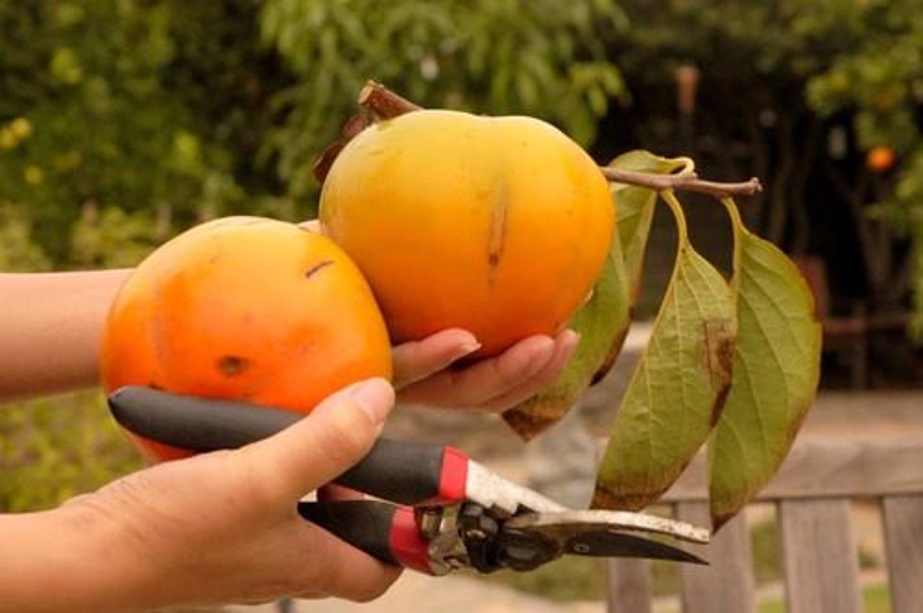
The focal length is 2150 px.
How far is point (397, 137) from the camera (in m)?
0.710
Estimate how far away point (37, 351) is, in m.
0.983
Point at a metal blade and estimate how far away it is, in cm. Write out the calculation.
Location: (610, 534)
Edges: (504, 525), (707, 541)
Apparent size = sqrt((707 - 504)**2 + (541 - 525)**2) = 204 px
Actual size ~ 6.7 cm
Distance from the camera = focal length * actual size / apparent size = 2150 * 6.7 / 204 = 70.6 cm
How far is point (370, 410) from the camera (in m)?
0.665
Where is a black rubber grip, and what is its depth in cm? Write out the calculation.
Location: (261, 423)
Edges: (109, 401), (442, 479)
Apparent size = sqrt((442 - 109)**2 + (479 - 401)**2) = 342 px
Actual size ~ 10.6 cm
Distance from the camera = focal length * actual size / apparent size = 2150 * 10.6 / 342 = 66.6 cm
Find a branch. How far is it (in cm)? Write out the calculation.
Location: (654, 181)
Edges: (359, 96), (757, 192)
Apparent size = sqrt((757 - 359)**2 + (192 - 96)**2) = 409 px
Actual size ~ 14.1 cm
Distance from the camera = focal length * actual size / apparent size = 2150 * 14.1 / 409 = 74.1 cm
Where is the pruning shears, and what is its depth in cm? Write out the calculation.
Location: (419, 497)
Edges: (109, 403), (696, 558)
Apparent size = sqrt((696 - 109)**2 + (558 - 403)**2) = 607 px
Actual size ~ 20.1 cm
Distance from the camera = focal length * actual size / apparent size = 2150 * 20.1 / 607 = 71.2 cm
